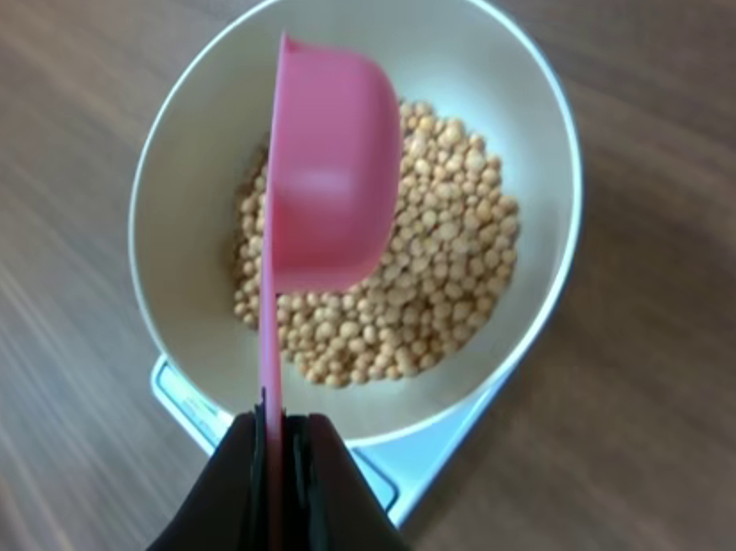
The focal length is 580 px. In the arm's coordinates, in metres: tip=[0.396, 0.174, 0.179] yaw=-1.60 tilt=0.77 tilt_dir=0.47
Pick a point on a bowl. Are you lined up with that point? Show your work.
Bowl: at (461, 61)
Where the gripper would land, going straight down: (413, 407)
Error right in the image ≈ 0.019 m
Error up in the image ≈ 0.121 m
Image right, in the arm's axes = (cos(yaw), sin(yaw)) = (cos(-1.60), sin(-1.60)) = (-0.029, -1.000)
Image up, in the arm's axes = (-sin(yaw), cos(yaw)) = (1.000, -0.029)
Move = error right × image right + error up × image up = 0.019 × (-0.029, -1.000) + 0.121 × (1.000, -0.029) = (0.120, -0.023) m
New position = tip + move = (0.396, 0.174) + (0.120, -0.023) = (0.516, 0.151) m
Distance to move = √(0.120² + (-0.023)²) = 0.122 m
Lined up (within 0.02 m)? 0.122 ≥ 0.02, so no
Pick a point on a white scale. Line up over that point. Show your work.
White scale: at (402, 463)
Where the gripper would land, going straight down: (413, 407)
Error right in the image ≈ -0.024 m
Error up in the image ≈ -0.028 m
Image right, in the arm's axes = (cos(yaw), sin(yaw)) = (cos(-1.60), sin(-1.60)) = (-0.029, -1.000)
Image up, in the arm's axes = (-sin(yaw), cos(yaw)) = (1.000, -0.029)
Move = error right × image right + error up × image up = -0.024 × (-0.029, -1.000) + (-0.028) × (1.000, -0.029) = (-0.027, 0.025) m
New position = tip + move = (0.396, 0.174) + (-0.027, 0.025) = (0.369, 0.199) m
Distance to move = √((-0.027)² + 0.025²) = 0.037 m
Already lined up (within 0.02 m)? 0.037 ≥ 0.02, so no
